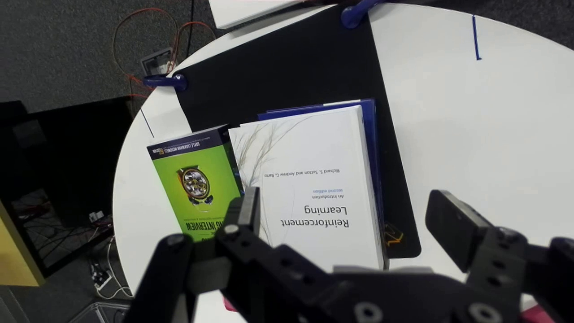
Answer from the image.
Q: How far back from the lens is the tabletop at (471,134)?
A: ~44.3cm
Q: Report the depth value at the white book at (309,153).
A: ~40.8cm
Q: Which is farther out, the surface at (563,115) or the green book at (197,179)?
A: The green book at (197,179)
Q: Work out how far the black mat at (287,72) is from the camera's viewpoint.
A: ~50.9cm
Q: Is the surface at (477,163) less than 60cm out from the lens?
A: Yep
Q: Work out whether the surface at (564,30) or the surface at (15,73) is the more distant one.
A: The surface at (15,73)
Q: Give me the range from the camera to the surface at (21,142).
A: ~128.0cm
